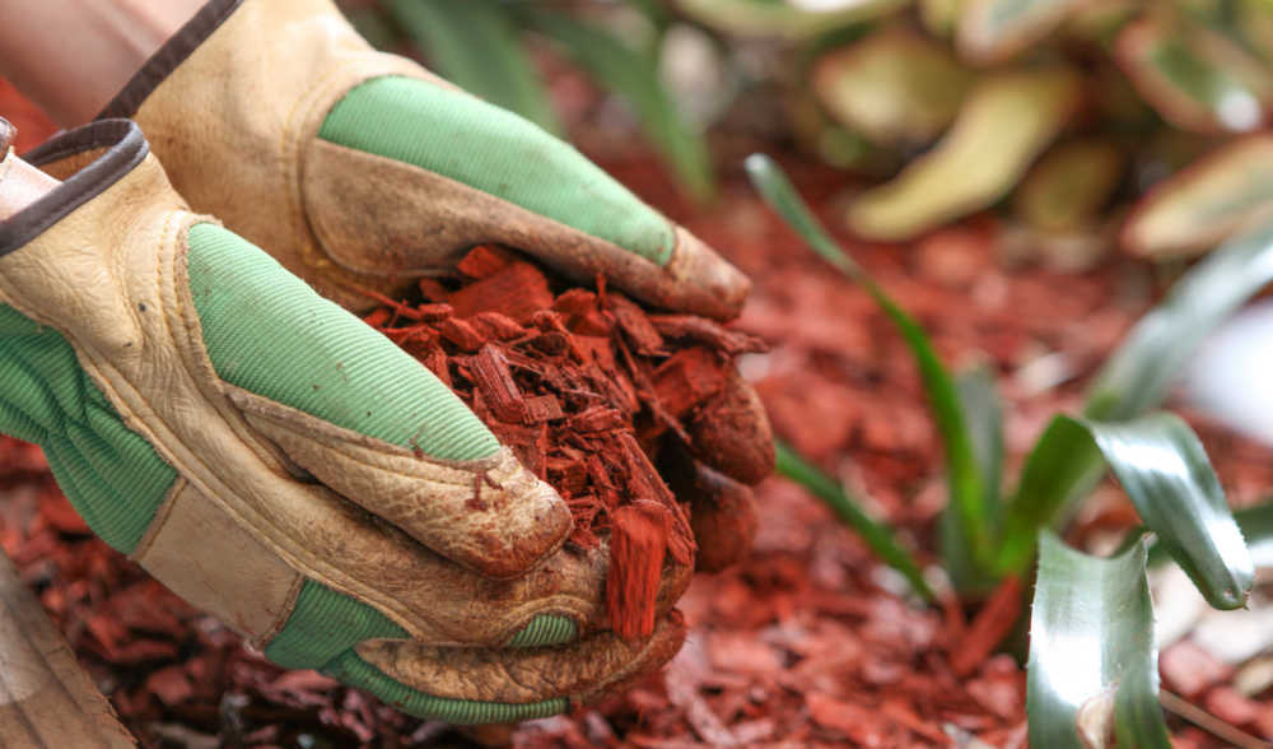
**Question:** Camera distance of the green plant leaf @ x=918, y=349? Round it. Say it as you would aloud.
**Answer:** fifty-six centimetres

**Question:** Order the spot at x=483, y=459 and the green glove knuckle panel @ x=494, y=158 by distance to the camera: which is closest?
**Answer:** the spot at x=483, y=459

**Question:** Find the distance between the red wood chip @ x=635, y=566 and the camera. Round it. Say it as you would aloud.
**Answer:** thirty-nine centimetres

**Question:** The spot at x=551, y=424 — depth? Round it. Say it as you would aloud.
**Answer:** forty-one centimetres

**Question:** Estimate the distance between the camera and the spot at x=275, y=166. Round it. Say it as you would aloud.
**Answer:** forty-five centimetres

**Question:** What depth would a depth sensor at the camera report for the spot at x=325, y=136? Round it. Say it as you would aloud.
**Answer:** forty-five centimetres

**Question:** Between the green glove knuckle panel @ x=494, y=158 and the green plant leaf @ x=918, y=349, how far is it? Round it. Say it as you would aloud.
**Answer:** twenty centimetres

